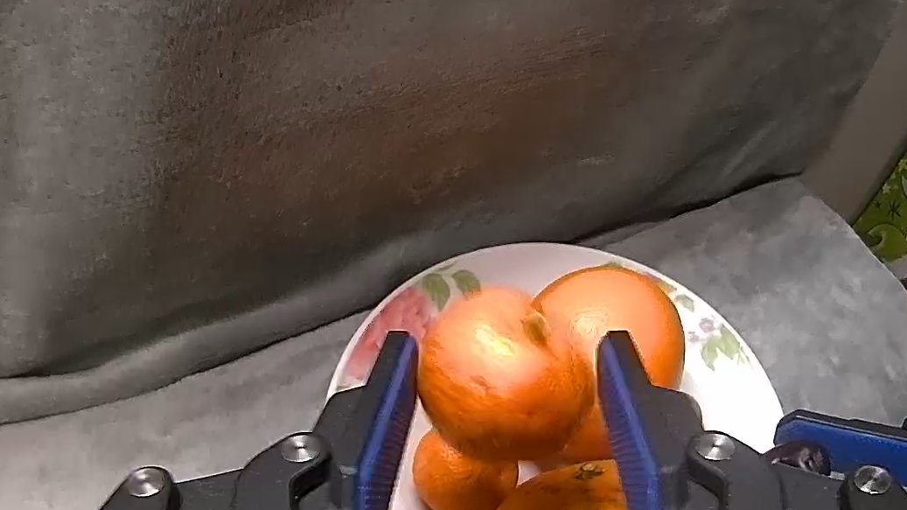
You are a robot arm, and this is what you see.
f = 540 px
**Would the tangerine seen at [506, 389] make it through a 10 millimetres-wide passage? True or false?**
false

**Which is farther away in this picture, the small orange fruit seen at [463, 488] or the grey blanket seen at [161, 89]?**
small orange fruit

